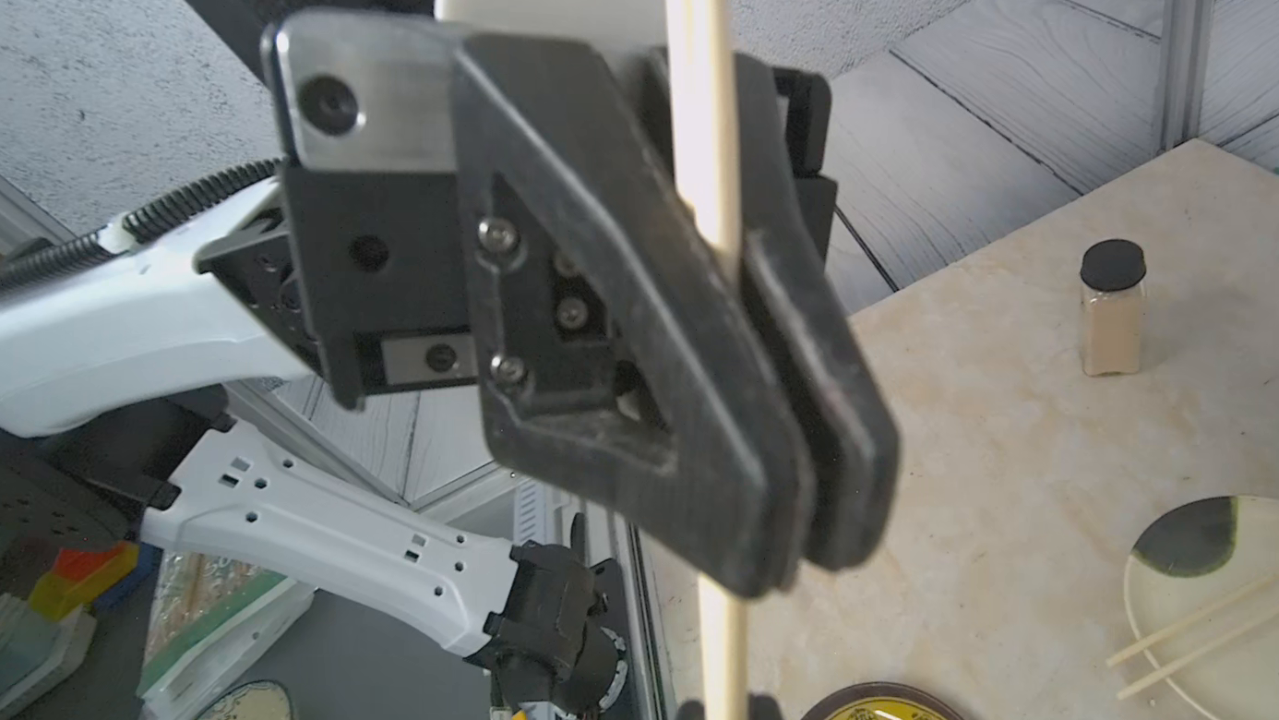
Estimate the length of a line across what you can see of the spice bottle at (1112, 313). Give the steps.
Actual size ≈ 10.8 cm
Edges: (1112, 239), (1112, 374)
Size in the image = 374 − 239 = 135 px
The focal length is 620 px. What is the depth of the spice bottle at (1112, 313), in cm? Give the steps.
Distance from the camera = focal length × actual size / size in the image = 620 × 10.8 / 135 = 49.6 cm
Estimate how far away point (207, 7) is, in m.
0.14
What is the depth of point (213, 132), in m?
0.49
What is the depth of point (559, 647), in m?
0.42
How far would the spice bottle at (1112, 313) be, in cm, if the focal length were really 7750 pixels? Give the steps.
Distance from the camera = focal length × actual size / size in the image = 7750 × 10.8 / 135 = 620.0 cm
